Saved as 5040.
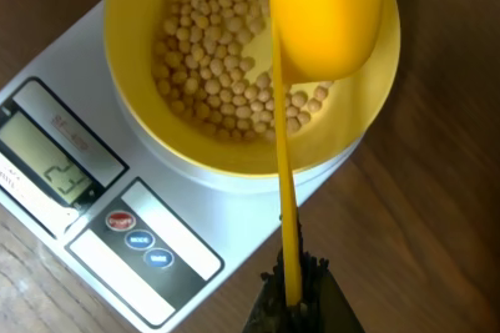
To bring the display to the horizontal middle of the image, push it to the right.
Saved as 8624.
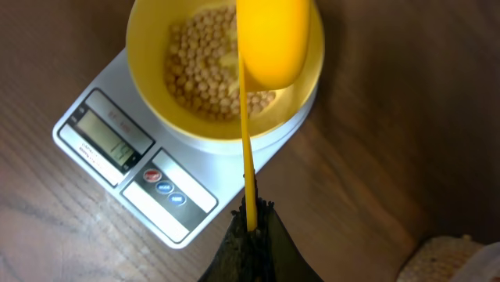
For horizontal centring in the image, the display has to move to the right.
